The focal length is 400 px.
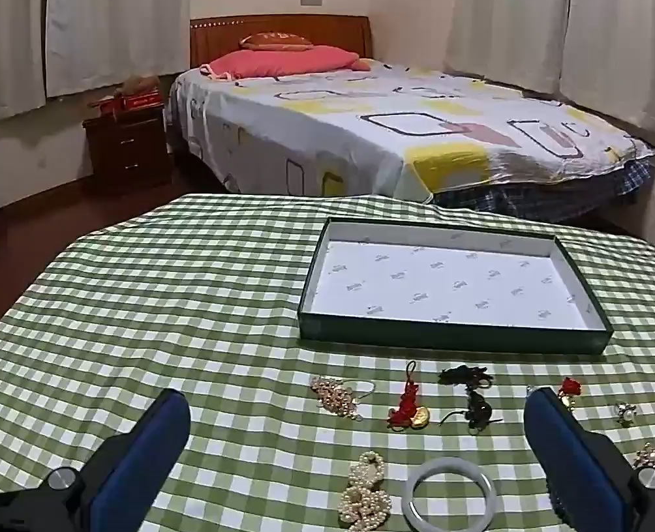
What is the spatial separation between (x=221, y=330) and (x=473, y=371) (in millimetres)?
255

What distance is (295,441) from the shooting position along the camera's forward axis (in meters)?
0.29

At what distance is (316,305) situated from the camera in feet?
1.45

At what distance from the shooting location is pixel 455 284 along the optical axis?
471 millimetres

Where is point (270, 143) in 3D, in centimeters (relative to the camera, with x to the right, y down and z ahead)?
(-17.0, -35.8, 113.4)

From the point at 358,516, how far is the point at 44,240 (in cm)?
206.9

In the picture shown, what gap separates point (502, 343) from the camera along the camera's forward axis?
364 mm

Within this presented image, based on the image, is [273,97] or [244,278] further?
[273,97]

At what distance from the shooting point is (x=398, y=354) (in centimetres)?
37.6

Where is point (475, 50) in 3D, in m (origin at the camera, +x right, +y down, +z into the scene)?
(0.801, -1.219, 1.910)

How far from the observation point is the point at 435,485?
10.10 inches

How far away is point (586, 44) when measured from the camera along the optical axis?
1.36 metres

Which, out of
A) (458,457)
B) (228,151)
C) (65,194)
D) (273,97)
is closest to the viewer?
(458,457)

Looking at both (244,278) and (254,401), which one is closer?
(254,401)

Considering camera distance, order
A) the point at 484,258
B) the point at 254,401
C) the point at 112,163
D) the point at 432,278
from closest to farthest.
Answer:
1. the point at 254,401
2. the point at 432,278
3. the point at 484,258
4. the point at 112,163

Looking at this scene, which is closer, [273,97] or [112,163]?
[273,97]

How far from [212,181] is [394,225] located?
1797mm

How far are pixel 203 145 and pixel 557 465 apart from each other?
1.92 meters

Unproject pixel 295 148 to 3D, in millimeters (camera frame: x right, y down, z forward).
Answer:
(-84, -302, 1002)

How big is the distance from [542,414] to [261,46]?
2457 millimetres

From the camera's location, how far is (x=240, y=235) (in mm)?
583

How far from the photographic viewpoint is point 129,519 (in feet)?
0.23

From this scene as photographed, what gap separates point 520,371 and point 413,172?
44.5 cm
